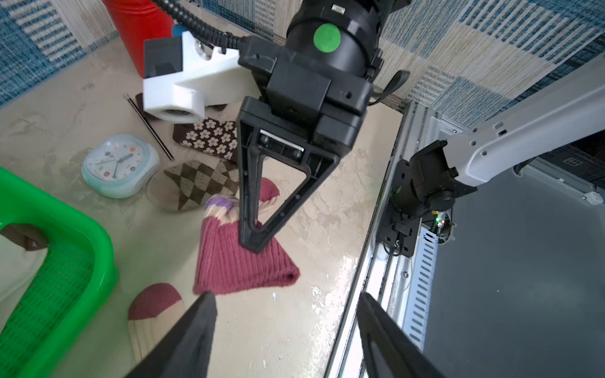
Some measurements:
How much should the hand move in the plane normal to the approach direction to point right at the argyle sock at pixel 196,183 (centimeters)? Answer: 16.6 cm to the left, 7.7 cm down
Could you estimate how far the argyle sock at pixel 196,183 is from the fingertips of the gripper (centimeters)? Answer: 32.1 cm
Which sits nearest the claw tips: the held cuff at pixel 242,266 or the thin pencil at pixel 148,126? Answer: the held cuff
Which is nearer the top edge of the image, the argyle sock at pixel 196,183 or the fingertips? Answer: the argyle sock at pixel 196,183
